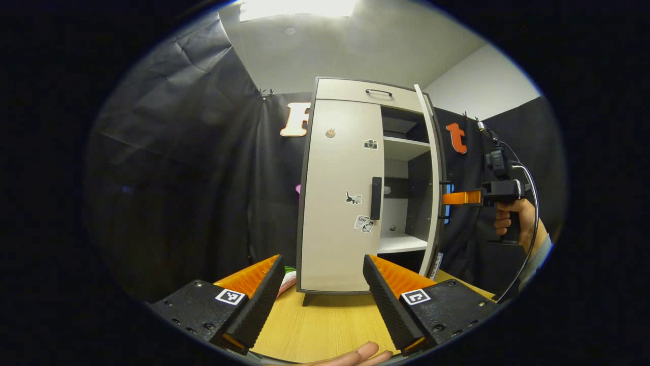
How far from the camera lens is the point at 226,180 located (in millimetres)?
709

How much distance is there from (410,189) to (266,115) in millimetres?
1062

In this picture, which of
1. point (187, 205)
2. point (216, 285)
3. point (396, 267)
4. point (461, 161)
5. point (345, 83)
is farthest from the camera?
point (461, 161)

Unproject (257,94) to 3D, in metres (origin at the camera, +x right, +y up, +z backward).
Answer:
(-0.450, 0.689, -0.857)

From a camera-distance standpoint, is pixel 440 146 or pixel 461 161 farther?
pixel 461 161

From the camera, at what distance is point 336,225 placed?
1.606 feet

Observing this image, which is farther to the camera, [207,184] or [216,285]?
[207,184]

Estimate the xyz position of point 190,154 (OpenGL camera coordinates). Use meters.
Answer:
(-0.482, 0.126, -0.424)

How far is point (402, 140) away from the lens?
54.8cm

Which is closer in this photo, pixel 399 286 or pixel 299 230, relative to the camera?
pixel 399 286

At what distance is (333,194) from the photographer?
0.50 meters

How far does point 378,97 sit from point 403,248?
2.193 feet

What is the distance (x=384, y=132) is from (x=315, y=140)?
0.49 metres

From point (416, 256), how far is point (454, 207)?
47.4 cm

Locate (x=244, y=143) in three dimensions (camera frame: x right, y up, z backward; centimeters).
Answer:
(-47.2, 28.2, -84.6)

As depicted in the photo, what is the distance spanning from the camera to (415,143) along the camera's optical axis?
54.7cm

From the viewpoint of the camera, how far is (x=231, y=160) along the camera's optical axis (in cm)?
73.5

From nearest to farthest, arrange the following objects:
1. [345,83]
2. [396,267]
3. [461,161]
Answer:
[396,267] → [345,83] → [461,161]

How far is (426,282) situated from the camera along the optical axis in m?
0.08

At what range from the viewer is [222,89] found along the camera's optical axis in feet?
1.62

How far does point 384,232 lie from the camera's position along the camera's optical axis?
79.6cm

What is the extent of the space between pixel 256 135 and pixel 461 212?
1.45m

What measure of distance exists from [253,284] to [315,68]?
1.98 m
